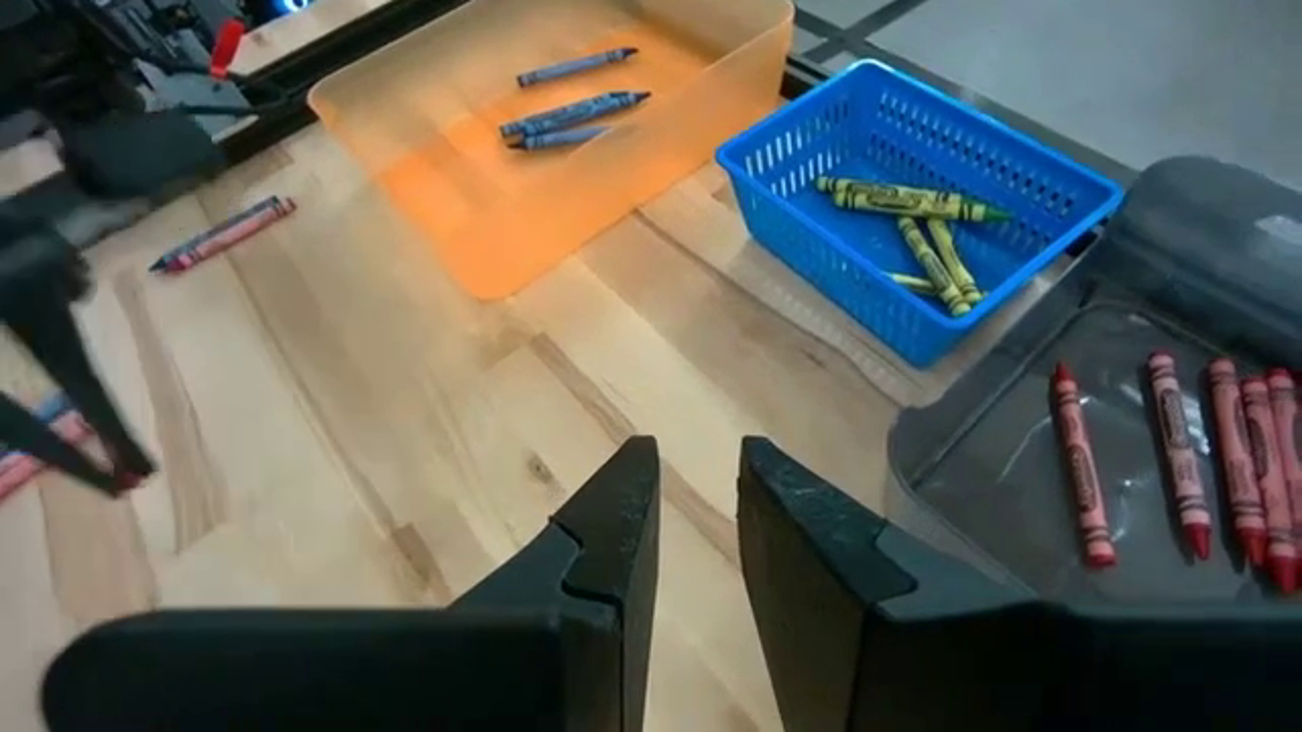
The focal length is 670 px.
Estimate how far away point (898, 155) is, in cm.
37.1
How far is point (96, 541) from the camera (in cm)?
32.7
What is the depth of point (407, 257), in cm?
41.0
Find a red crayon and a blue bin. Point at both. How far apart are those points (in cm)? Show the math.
Red crayon: at (1101, 552), depth: about 25.0 cm
Blue bin: at (875, 129), depth: about 37.5 cm
Gap across the image: about 20.9 cm
Depth gap = 37.5 - 25.0 = 12.5 cm
Distance = sqrt(gap across the image^2 + depth gap^2) = sqrt(20.9^2 + 12.5^2) = 24.4 cm
